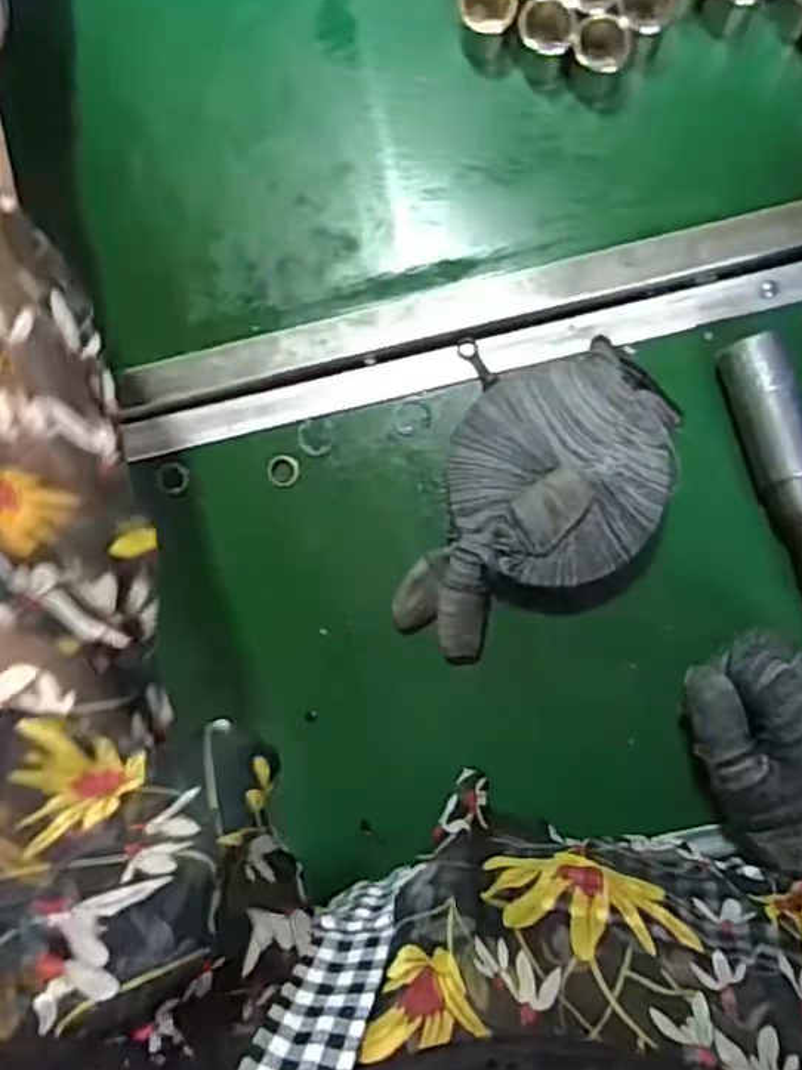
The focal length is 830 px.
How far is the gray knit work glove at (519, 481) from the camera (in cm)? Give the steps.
Endpoints: (572, 355), (477, 661)
Physical span: about 15.1 cm
Apparent span = sqrt((572 - 477)^2 + (661 - 355)^2) = 320 px
Depth = focal length * physical span / apparent span = 830 * 15.1 / 320 = 39.2 cm
